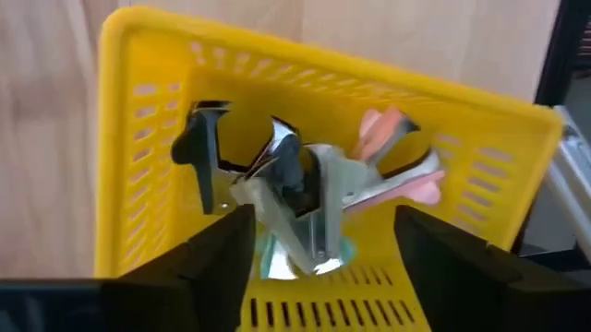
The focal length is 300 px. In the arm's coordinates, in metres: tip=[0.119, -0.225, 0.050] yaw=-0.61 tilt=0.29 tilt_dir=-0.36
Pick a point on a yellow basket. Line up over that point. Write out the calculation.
Yellow basket: at (179, 59)
Where the gripper would land: (312, 205)
Gap right in the image ≈ -0.047 m
Gap up in the image ≈ 0.057 m
Image right, in the arm's axes = (cos(yaw), sin(yaw)) = (cos(-0.61), sin(-0.61)) = (0.820, -0.573)
Image up, in the arm's axes = (-sin(yaw), cos(yaw)) = (0.573, 0.820)
Move = gap right × image right + gap up × image up = -0.047 × (0.820, -0.573) + 0.057 × (0.573, 0.820) = (-0.006, 0.074) m
Goal = tip + move = (0.119, -0.225) + (-0.006, 0.074) = (0.113, -0.151) m
Length of the move = √((-0.006)² + 0.074²) = 0.074 m
Already lined up (within 0.02 m)? 0.074 ≥ 0.02, so no
